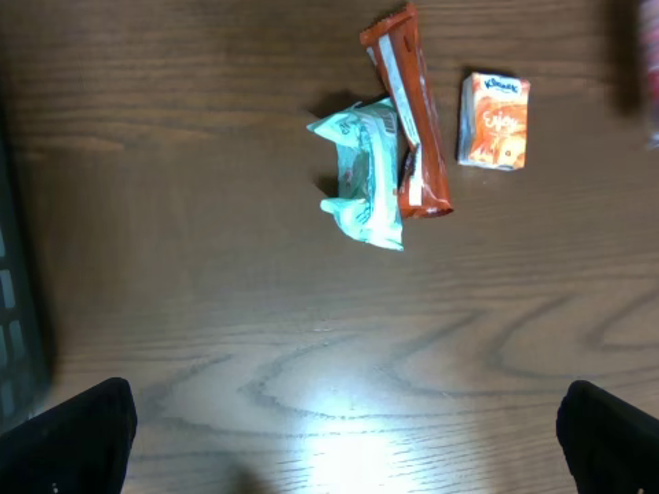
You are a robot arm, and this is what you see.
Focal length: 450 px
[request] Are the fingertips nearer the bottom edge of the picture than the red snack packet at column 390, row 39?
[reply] Yes.
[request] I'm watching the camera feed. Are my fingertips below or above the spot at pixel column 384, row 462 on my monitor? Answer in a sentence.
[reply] The fingertips appear above the spot at pixel column 384, row 462 in the picture.
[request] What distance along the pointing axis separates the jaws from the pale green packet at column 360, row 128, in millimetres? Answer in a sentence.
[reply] The approach-axis offset between the TCP and the pale green packet at column 360, row 128 is 269 millimetres.
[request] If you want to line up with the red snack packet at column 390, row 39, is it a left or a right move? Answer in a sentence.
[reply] In the photo, the red snack packet at column 390, row 39 is found to the right of the gripper.
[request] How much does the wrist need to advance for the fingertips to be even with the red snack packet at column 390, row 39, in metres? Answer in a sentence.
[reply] The fingertips would draw even with the red snack packet at column 390, row 39 after a forward move of 0.332 metres.
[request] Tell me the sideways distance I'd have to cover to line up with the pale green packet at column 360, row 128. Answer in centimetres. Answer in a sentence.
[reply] For the fingers to line up with the pale green packet at column 360, row 128, the hand should shift 1.2 centimetres right.
